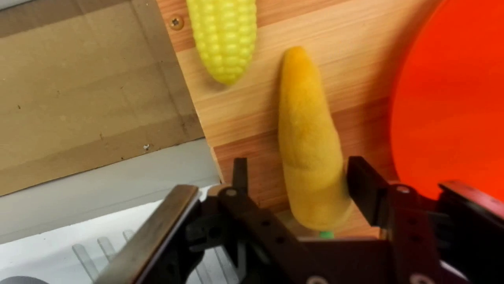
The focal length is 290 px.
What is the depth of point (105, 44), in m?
0.247
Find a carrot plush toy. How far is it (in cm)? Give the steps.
Position in the image: (309, 138)
Endpoints: (291, 47), (325, 232)
Apparent size = √((325 - 291)² + (232 - 47)²) = 188 px
Actual size ≈ 10.5 cm
Distance from the camera = focal length × actual size / apparent size = 290 × 10.5 / 188 = 16.2 cm
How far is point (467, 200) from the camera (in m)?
0.113
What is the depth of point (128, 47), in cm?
24.8
